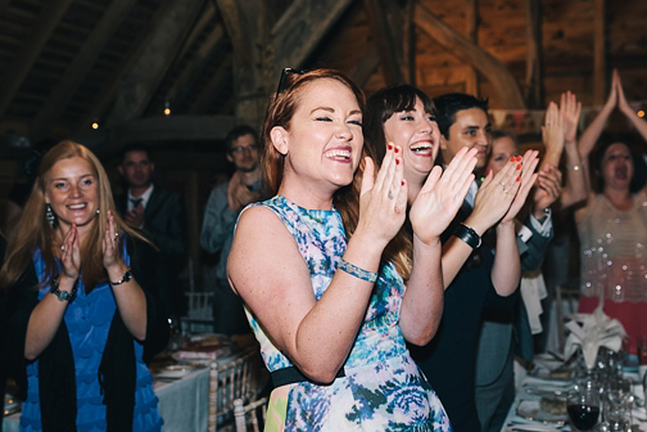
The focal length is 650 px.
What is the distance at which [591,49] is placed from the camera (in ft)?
21.6

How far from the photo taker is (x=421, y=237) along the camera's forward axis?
1.24 meters

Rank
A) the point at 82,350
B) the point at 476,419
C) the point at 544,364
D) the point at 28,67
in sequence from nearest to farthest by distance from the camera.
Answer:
the point at 476,419
the point at 82,350
the point at 544,364
the point at 28,67

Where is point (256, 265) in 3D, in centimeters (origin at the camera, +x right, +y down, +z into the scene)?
(-12, 9, 116)

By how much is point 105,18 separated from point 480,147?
4.45 m

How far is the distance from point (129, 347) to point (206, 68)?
5800mm

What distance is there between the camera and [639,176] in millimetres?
4180

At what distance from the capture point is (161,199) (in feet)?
13.5

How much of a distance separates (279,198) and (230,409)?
1511mm

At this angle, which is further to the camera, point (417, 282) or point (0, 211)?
point (0, 211)

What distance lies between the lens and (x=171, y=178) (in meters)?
8.52

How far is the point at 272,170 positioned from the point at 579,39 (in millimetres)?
6124

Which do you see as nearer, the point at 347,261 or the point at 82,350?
the point at 347,261

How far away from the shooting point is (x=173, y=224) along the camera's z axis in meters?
4.08

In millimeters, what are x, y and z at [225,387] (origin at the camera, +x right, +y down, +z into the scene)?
(-369, 643, 2435)

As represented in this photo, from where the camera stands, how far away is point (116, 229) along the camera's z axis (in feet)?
6.95

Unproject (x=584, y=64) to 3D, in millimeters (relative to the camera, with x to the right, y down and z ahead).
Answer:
(2697, -1557, 6632)

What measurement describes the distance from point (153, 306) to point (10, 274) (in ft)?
1.54

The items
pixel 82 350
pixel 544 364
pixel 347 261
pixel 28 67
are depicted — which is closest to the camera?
pixel 347 261

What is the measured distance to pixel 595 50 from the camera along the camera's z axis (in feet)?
21.1

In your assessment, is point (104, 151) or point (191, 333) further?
point (104, 151)

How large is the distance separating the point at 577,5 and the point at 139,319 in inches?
237

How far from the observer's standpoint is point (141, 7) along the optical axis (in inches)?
236
